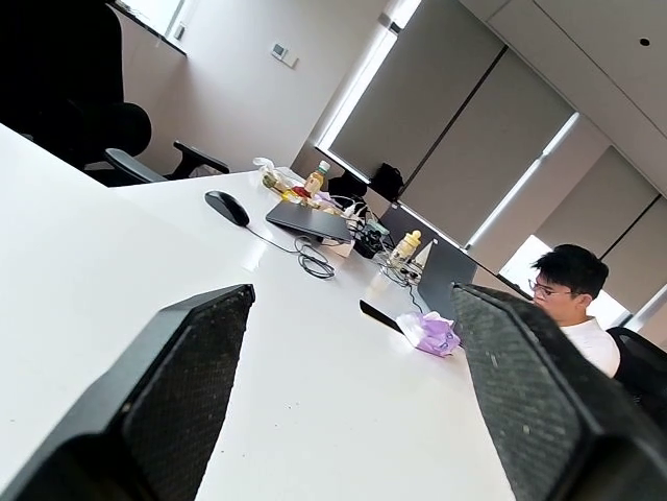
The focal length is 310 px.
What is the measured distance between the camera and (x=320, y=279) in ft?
2.270

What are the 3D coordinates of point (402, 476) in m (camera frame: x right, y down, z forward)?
(0.061, 0.216, 0.334)

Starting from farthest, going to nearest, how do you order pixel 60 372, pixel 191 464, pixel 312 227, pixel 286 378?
1. pixel 312 227
2. pixel 286 378
3. pixel 60 372
4. pixel 191 464

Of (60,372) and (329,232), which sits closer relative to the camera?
(60,372)

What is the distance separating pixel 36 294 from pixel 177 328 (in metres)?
0.281

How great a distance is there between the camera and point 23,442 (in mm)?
171

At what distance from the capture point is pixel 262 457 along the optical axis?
0.254 m

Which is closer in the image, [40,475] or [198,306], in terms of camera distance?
[40,475]

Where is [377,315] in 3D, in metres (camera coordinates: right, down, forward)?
(0.075, 0.101, 0.710)

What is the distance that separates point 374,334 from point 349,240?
12.56 inches

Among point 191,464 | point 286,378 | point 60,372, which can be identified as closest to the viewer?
point 191,464

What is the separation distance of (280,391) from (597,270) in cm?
118.2

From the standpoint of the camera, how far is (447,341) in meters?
0.708

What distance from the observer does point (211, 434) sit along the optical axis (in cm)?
7.6

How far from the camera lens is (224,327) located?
3.30 inches

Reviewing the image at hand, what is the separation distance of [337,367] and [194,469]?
14.68 inches

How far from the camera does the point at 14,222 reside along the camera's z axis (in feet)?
0.974

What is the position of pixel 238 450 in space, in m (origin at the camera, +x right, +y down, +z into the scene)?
(-0.083, 0.140, 0.247)

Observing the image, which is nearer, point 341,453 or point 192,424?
point 192,424

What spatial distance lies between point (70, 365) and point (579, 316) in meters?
1.347

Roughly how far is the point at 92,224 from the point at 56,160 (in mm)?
162

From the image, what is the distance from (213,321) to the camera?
0.076m

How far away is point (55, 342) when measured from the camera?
0.230 meters
